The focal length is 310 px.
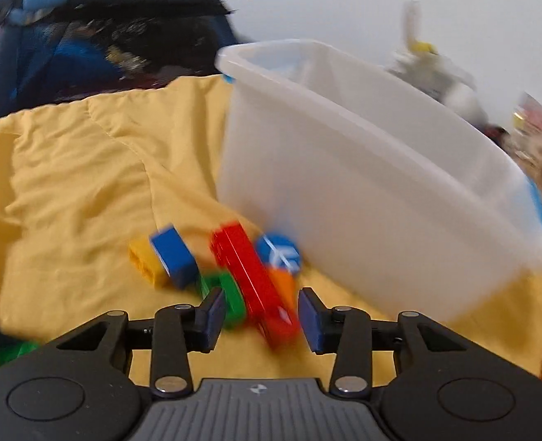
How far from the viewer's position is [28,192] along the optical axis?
194mm

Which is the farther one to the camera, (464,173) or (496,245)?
(464,173)

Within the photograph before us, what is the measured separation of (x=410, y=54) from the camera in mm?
451

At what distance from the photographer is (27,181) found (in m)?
0.201

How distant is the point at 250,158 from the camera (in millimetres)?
220

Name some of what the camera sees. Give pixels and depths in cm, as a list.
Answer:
- long red brick (254,283): 18.9 cm
- white bin (369,193): 18.0 cm

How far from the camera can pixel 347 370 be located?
0.204 feet

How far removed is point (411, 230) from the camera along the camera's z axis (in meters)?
0.178

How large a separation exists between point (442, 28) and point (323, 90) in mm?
473

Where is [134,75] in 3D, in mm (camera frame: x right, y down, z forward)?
(-374, -400, 718)

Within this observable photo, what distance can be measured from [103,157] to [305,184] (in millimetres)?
186

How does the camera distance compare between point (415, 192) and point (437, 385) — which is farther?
point (415, 192)

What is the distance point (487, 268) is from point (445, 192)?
0.221ft

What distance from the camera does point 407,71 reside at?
485 mm

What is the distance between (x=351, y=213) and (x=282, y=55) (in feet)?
0.488

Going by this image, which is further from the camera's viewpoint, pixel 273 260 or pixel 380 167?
pixel 273 260

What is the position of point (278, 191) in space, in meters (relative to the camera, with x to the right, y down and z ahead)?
(0.005, -0.021, 0.223)

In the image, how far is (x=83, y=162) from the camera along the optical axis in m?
0.237
